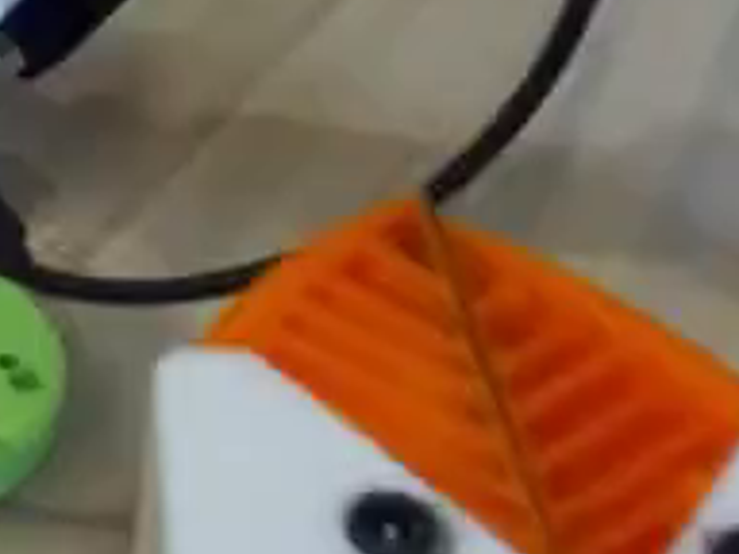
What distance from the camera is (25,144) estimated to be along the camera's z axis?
0.48 metres

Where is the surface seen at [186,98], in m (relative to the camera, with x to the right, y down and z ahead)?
(-0.069, -0.068, 0.526)

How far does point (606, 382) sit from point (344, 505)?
3.8 centimetres

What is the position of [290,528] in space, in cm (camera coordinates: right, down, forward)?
(-0.7, 2.1, 11.8)

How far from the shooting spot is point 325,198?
19.48 inches

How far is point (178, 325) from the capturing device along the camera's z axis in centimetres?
42.8

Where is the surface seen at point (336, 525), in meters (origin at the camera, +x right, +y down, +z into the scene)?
(-0.003, 0.020, 0.119)

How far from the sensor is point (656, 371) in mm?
149

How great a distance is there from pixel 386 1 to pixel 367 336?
1.589ft

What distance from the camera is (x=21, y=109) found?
496 millimetres

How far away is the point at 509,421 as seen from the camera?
0.480ft

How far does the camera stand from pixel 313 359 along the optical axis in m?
0.15

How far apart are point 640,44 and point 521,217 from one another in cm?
15.6

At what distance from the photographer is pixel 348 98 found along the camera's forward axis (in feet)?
1.80

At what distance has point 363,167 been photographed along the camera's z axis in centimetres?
51.4
